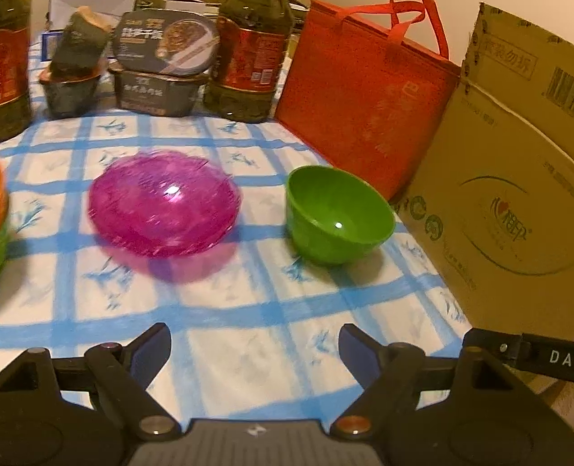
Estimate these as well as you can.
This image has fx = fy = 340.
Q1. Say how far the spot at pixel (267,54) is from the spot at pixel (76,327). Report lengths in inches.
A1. 22.4 inches

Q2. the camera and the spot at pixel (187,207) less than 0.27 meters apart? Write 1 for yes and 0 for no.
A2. 0

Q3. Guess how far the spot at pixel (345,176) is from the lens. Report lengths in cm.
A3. 47.2 centimeters

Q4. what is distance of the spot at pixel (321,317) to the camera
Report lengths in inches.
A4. 14.6 inches

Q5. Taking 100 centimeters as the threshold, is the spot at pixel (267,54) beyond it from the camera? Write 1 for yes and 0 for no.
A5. 0

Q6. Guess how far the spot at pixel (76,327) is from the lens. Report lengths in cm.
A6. 26.9 centimeters

